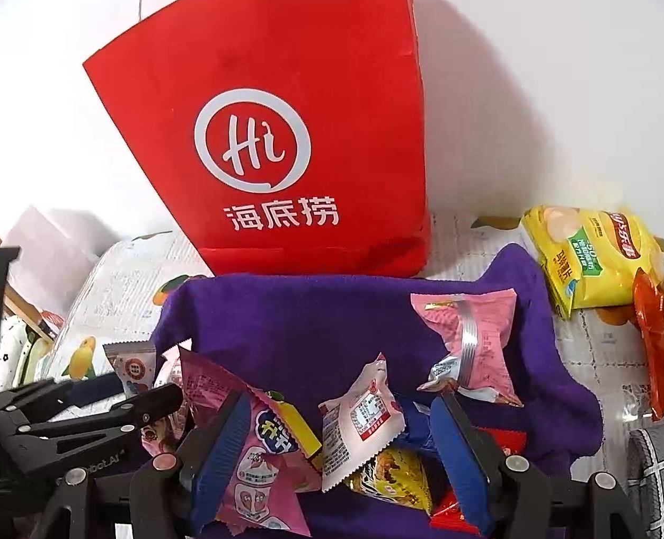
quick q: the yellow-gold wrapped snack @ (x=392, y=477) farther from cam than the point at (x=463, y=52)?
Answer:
No
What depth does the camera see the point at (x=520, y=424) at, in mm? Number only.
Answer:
180
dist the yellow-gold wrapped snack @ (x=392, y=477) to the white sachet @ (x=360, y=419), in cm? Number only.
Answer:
4.0
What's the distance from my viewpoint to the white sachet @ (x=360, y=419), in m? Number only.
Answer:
0.170
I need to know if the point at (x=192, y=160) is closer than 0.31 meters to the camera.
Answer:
Yes
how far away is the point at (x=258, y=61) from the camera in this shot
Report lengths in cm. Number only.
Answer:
15.9
